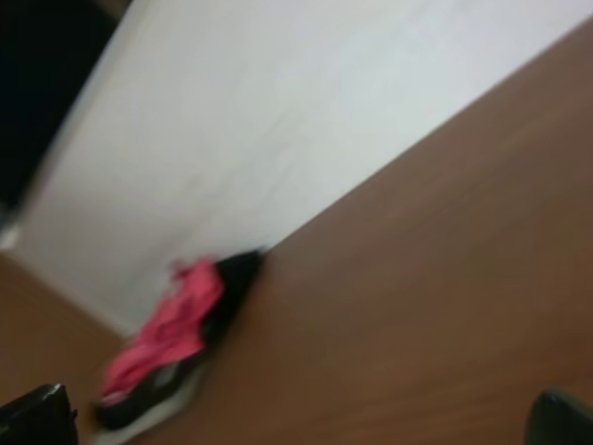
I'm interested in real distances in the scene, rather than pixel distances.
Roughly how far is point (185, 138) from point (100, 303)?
545mm

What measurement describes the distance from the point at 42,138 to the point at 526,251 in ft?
2.610

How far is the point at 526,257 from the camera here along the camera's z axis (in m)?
0.343

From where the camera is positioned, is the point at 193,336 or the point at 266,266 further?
the point at 266,266

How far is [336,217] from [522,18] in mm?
325

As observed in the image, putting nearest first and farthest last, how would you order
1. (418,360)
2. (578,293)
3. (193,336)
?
(578,293) → (418,360) → (193,336)

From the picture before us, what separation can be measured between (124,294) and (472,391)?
88.6 cm

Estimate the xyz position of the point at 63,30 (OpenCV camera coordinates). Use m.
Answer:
(-0.338, -0.278, 0.707)

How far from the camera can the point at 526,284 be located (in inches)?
12.86

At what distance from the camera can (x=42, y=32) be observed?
71.9 centimetres

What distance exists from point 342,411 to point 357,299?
12.6 cm

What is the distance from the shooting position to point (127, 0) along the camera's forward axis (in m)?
0.649

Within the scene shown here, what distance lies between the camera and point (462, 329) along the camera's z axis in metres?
0.346

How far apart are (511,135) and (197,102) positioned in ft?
1.385

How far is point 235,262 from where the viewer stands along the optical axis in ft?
2.673

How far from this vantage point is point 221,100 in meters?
0.678

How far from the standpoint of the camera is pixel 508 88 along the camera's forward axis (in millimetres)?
530

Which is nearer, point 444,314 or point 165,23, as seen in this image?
point 444,314

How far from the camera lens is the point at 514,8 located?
0.514 metres

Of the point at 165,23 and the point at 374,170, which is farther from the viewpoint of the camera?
the point at 374,170

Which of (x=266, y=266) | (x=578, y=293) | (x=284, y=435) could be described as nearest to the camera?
(x=578, y=293)

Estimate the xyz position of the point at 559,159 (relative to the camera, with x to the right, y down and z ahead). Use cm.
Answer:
(21.0, -5.1, 38.4)

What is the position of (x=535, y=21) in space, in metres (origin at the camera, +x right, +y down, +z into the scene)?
(0.256, -0.215, 0.518)
